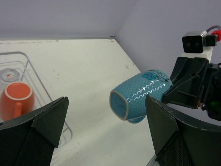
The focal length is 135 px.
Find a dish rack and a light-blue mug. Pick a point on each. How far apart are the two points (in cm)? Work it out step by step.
Dish rack: at (34, 74), depth ~ 51.0 cm
Light-blue mug: at (138, 100), depth ~ 20.7 cm
Difference in the image plane ~ 34.3 cm
Depth difference = 51.0 - 20.7 = 30.3 cm
Straight-line distance = sqrt(difference in the image plane**2 + depth difference**2) = sqrt(34.3**2 + 30.3**2) = 45.8 cm
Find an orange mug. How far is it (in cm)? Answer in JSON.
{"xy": [17, 100], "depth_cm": 31.2}
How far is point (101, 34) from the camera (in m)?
0.925
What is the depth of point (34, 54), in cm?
56.3
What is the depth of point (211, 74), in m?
0.252
